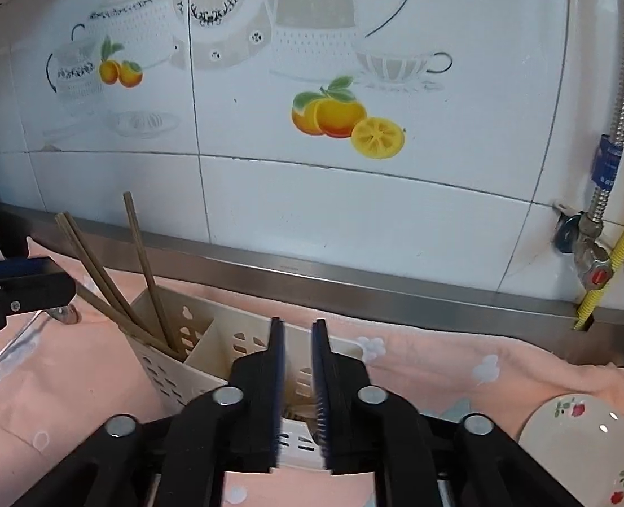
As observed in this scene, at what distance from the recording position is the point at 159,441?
0.214ft

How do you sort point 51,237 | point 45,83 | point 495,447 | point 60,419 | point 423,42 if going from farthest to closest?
point 51,237, point 45,83, point 60,419, point 423,42, point 495,447

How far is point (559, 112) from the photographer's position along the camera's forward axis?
0.728 feet

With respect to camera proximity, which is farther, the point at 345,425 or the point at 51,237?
the point at 51,237

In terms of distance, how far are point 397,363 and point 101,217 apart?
17.09 inches

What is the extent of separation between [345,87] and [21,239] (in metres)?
0.611

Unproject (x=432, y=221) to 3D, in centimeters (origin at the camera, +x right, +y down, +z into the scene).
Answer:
(11.4, -3.0, 31.4)

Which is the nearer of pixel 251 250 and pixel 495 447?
pixel 495 447

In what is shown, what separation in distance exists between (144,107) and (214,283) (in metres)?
0.215

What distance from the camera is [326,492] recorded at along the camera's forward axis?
27.3 centimetres

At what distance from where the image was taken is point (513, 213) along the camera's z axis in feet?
0.941

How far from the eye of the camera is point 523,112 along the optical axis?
0.767ft

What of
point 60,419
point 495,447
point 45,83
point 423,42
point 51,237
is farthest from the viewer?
point 51,237

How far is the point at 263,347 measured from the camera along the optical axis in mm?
285

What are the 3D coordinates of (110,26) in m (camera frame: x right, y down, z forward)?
(-0.206, -0.236, 0.259)

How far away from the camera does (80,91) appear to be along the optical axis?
311mm

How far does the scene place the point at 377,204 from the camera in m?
0.319

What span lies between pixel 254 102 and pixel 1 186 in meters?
0.559

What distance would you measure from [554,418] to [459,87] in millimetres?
368

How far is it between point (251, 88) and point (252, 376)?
264mm

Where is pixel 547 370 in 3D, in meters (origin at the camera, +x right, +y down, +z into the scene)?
(0.275, 0.137, 0.320)

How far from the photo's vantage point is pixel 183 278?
40.2 cm
